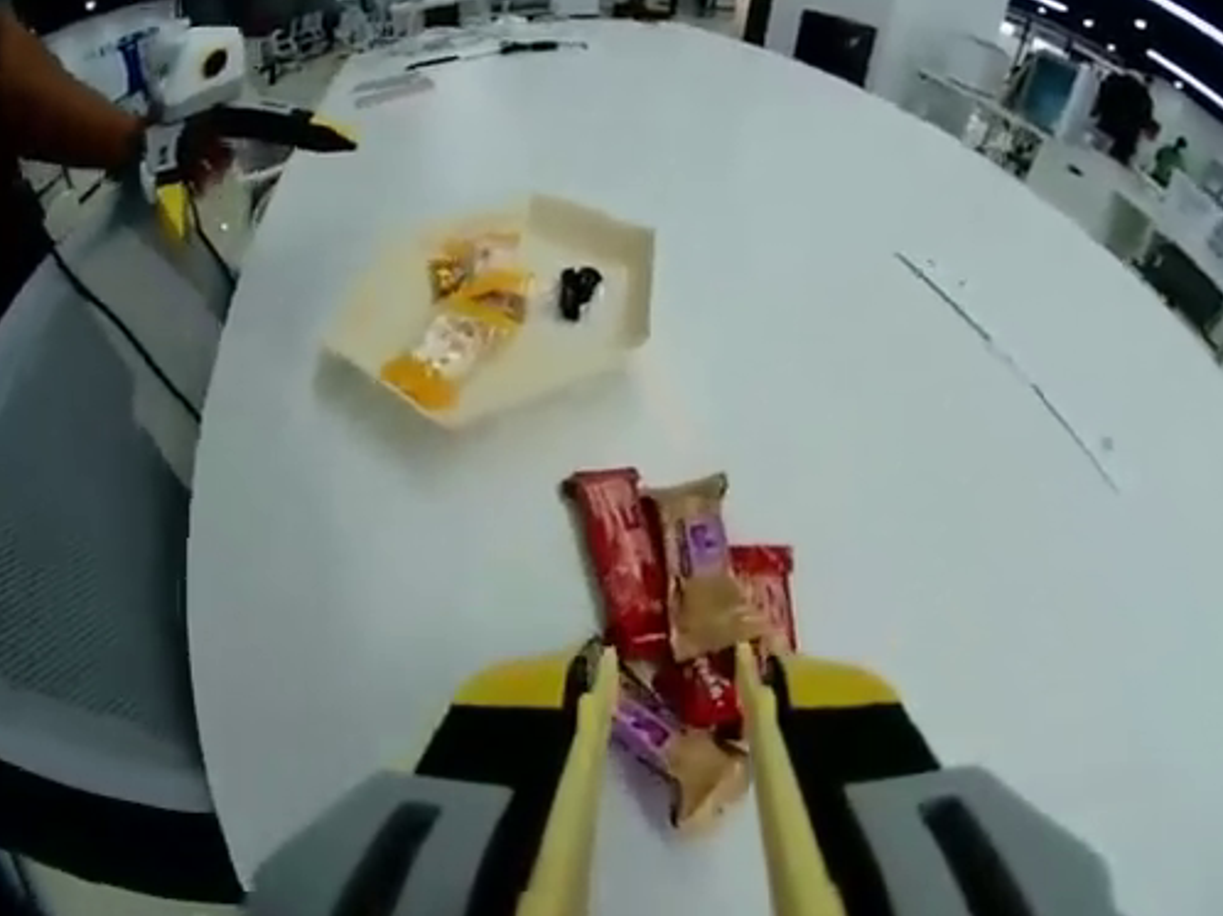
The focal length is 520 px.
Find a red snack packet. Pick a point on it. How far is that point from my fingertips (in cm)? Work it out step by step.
Where the fingertips would meet: pixel (723, 645), depth ≈ 12.8 cm
Red snack packet: pixel (622, 543), depth ≈ 21.2 cm
Ahead = object depth - fingertip depth = 21.2 - 12.8 = 8.4 cm
Right of the fingertips ≈ -3.6 cm
Down from the fingertips ≈ -0.9 cm
Distance = √(ahead² + right² + down²) = √(8.4² + (-3.6)² + (-0.9)²) = 9.2 cm
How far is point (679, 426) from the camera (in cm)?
27.3
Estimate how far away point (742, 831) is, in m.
0.153
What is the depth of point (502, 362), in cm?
27.8
